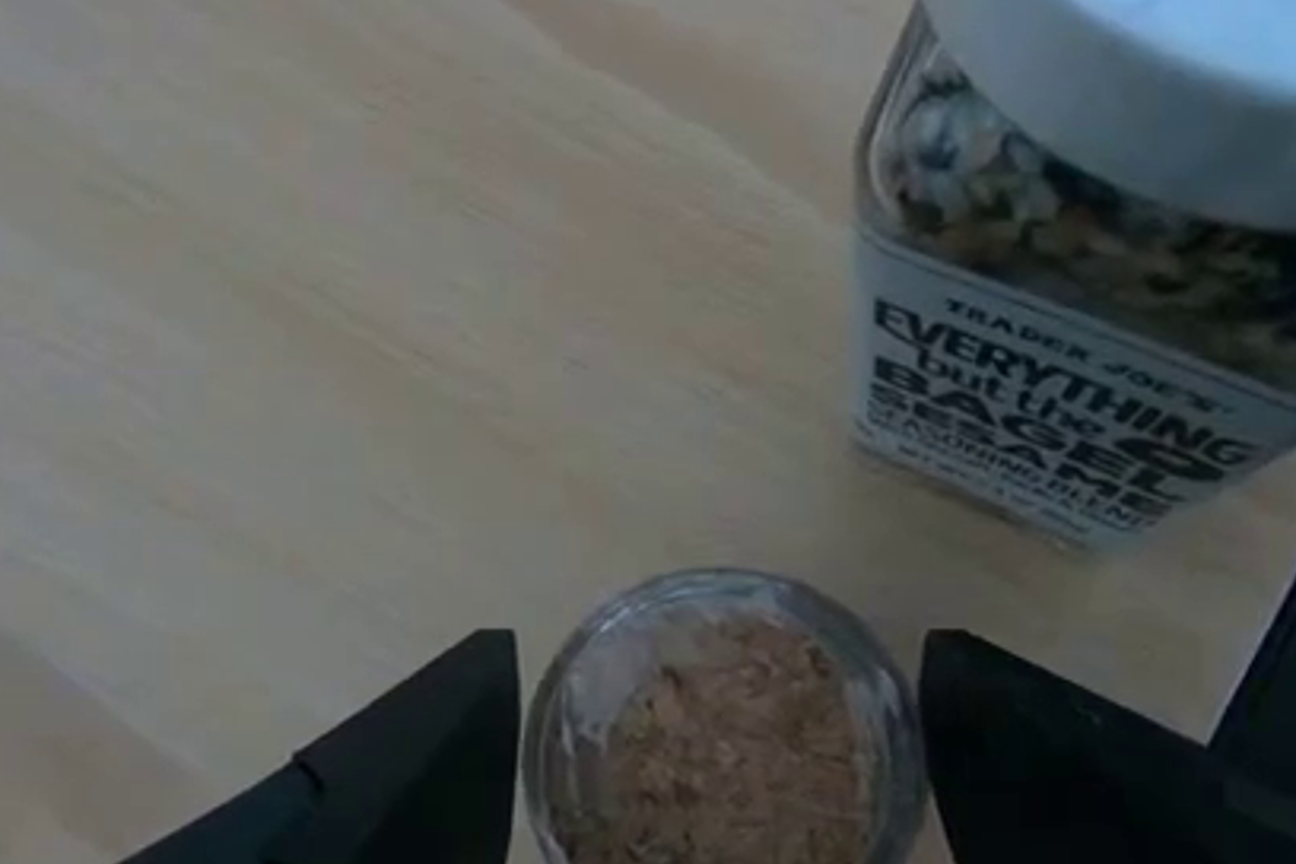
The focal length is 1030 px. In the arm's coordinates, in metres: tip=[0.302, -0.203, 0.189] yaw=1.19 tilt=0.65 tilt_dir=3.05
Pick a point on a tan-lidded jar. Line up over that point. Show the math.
Tan-lidded jar: at (729, 773)
Where the gripper would land: (719, 667)
Error right in the image: about 0.003 m
Error up in the image: about -0.011 m
Image right, in the arm's axes = (cos(yaw), sin(yaw)) = (cos(1.19), sin(1.19)) = (0.372, 0.928)
Image up, in the arm's axes = (-sin(yaw), cos(yaw)) = (-0.928, 0.372)
Move = error right * image right + error up * image up = 0.003 * (0.372, 0.928) + (-0.011) * (-0.928, 0.372) = (0.011, -0.001) m
Target = tip + move = (0.302, -0.203) + (0.011, -0.001) = (0.313, -0.204) m
Length of the move = sqrt(0.011^2 + (-0.001)^2) = 0.011 m
Lined up already (within 0.02 m)? 0.011 < 0.02, so yes
